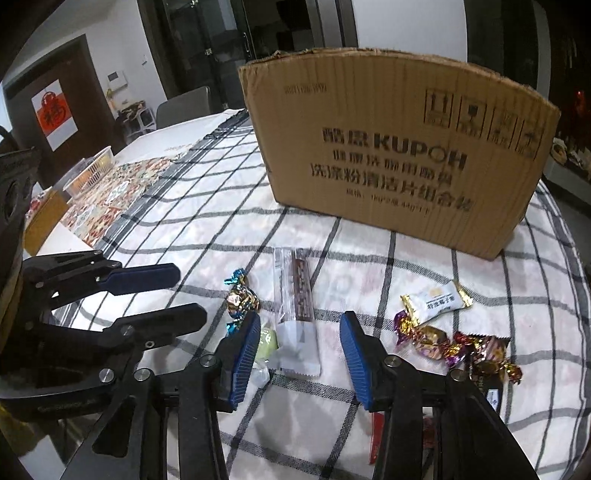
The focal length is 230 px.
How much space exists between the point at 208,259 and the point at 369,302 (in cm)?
15.3

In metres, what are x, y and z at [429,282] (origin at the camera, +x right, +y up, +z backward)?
(0.105, -0.032, -0.159)

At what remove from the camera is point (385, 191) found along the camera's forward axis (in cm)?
16.8

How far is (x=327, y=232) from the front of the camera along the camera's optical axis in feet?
0.697

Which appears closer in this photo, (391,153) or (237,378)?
(237,378)

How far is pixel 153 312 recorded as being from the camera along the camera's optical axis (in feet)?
0.323

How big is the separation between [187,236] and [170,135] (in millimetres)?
621

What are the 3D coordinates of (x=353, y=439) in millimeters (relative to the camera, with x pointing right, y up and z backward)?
(34, -118, -97)

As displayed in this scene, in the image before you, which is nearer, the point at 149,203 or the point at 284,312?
the point at 284,312

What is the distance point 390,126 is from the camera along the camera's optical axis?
127mm

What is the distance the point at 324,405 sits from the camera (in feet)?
0.378

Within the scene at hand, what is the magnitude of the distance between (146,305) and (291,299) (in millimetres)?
154

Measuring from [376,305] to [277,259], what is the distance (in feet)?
0.279

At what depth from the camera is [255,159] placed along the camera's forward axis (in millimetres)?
343

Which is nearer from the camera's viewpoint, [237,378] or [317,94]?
[237,378]

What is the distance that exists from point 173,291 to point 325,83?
0.214 meters

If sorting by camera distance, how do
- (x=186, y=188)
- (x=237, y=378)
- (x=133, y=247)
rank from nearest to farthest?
(x=237, y=378)
(x=133, y=247)
(x=186, y=188)

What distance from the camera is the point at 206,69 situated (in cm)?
132.9

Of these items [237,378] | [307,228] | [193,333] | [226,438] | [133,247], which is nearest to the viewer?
[237,378]

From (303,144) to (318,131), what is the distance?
0.066ft

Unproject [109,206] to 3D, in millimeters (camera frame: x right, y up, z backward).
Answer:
(-412, 82, -389)

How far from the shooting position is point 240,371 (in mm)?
77

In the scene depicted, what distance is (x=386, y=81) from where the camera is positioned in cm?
10.5
